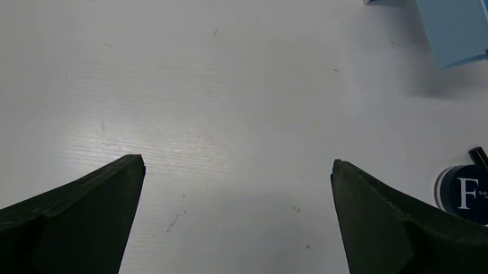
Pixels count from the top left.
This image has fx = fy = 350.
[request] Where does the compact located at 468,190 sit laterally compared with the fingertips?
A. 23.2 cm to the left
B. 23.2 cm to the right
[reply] B
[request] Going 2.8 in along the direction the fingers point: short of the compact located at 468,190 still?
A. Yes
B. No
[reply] A
